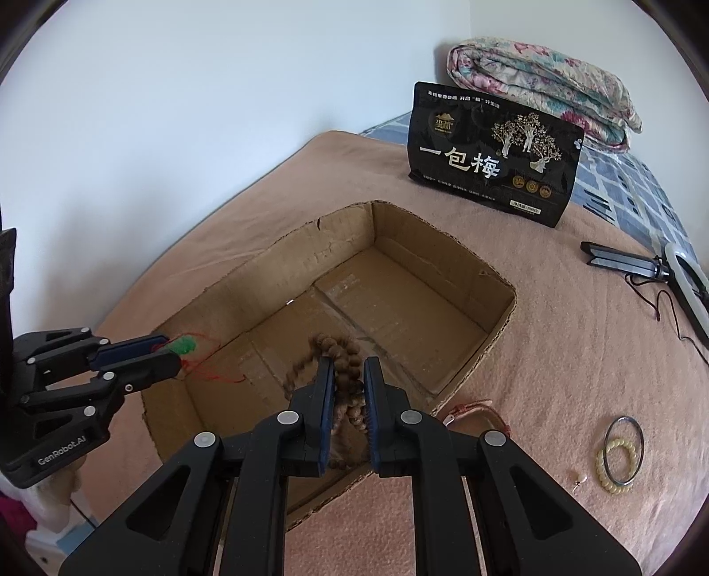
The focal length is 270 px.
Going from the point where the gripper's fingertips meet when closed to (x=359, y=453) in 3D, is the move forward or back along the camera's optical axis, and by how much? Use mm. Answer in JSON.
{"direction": "forward", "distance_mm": 34}

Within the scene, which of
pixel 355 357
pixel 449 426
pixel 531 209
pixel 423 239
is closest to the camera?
pixel 355 357

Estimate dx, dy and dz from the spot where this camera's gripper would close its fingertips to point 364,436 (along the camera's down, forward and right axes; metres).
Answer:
(0.062, 0.043, 0.010)

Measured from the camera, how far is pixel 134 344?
0.418ft

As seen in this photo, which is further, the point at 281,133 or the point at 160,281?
the point at 281,133

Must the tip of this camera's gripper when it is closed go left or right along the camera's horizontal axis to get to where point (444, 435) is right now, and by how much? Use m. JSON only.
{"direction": "right", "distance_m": 0.027}

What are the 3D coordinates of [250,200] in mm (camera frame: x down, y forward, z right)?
(-147, 386, -153)

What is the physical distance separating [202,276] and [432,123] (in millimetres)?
351

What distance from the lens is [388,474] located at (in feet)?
0.219

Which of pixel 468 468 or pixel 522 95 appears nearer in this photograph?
pixel 468 468

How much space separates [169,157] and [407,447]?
42.5 centimetres

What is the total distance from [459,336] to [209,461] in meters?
0.204

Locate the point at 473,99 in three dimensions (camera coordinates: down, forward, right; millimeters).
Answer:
(-244, 249, 155)

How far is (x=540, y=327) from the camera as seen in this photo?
0.211 metres

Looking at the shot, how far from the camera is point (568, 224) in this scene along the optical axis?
29.3 cm

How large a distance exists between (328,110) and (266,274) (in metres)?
0.448

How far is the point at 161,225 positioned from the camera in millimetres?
332

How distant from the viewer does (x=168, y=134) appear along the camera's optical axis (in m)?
0.268

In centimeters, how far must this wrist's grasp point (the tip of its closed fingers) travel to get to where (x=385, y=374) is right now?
8.0

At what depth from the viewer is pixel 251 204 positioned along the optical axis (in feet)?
1.236

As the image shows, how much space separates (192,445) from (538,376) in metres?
0.241

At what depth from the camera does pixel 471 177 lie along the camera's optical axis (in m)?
0.312

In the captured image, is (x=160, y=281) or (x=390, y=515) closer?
(x=390, y=515)

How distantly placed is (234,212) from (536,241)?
42.0cm

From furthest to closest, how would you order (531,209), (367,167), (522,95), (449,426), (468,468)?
(522,95), (367,167), (531,209), (449,426), (468,468)

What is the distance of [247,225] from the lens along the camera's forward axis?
345mm

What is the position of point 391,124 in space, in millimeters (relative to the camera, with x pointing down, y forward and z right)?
(-444, 605, 110)
